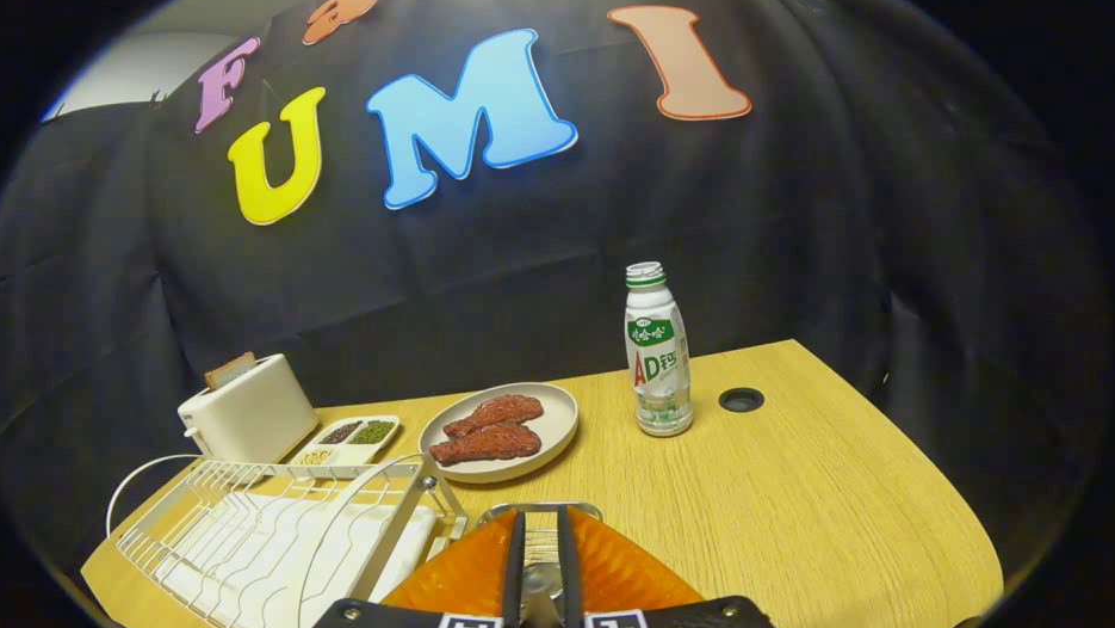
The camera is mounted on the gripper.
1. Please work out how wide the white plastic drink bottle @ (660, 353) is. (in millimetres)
58
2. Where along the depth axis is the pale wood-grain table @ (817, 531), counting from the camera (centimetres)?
20
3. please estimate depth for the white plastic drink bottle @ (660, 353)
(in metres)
0.34
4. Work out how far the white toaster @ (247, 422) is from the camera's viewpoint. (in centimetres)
45
